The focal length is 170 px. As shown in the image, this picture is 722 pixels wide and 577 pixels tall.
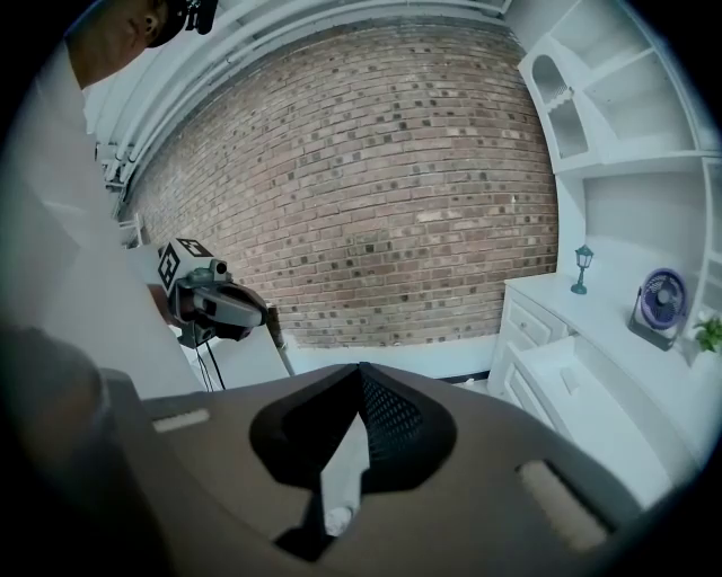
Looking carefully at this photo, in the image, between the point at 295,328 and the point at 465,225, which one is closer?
the point at 465,225

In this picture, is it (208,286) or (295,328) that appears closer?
(208,286)

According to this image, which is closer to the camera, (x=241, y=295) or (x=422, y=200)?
(x=241, y=295)

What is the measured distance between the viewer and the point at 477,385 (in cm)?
92.7

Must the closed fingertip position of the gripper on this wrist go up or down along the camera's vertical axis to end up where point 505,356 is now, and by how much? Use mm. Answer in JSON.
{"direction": "down", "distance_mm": 323}

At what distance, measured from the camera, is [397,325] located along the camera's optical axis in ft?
3.230

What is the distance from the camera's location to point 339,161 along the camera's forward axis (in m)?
0.744

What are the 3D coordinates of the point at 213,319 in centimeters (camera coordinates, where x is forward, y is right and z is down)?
(18.2, -19.6, 4.8)

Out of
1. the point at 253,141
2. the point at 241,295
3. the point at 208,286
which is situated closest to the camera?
the point at 208,286

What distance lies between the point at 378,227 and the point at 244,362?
3.347 feet

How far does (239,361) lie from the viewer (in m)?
0.745

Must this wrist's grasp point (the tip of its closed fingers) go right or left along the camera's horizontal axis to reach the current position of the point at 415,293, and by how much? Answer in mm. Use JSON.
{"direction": "right", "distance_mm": 306}

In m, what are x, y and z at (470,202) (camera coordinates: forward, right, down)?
(0.710, 0.544, -0.405)

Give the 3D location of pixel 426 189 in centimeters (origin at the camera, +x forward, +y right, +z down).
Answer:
(72.9, 31.7, -45.4)

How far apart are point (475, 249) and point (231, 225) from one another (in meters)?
1.488

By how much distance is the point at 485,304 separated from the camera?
33.83 inches

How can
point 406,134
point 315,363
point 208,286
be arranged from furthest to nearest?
point 315,363, point 406,134, point 208,286

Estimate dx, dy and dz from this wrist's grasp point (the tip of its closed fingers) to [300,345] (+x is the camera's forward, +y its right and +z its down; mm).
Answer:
(1060, -438, 400)

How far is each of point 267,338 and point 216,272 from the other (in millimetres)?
917

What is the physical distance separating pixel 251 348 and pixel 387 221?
1.021m

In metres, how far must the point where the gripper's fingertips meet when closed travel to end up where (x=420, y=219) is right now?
0.826

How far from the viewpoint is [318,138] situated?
0.712 metres

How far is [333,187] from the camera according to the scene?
0.792 metres

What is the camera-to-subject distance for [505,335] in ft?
2.259

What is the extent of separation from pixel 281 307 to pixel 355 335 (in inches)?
21.06

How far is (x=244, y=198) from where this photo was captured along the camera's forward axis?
34.45 inches

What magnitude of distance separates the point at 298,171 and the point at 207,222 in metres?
0.850
